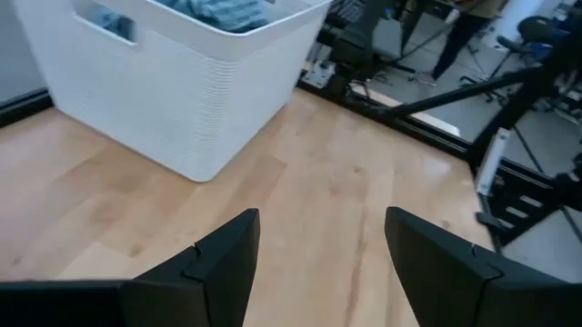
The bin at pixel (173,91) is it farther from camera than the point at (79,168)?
No.
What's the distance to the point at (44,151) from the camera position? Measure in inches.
14.5 inches.
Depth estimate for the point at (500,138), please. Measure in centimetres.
63.7 centimetres.
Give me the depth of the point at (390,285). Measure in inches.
14.8 inches.
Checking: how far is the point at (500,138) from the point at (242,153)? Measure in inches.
22.1 inches.
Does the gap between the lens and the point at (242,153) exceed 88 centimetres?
No.
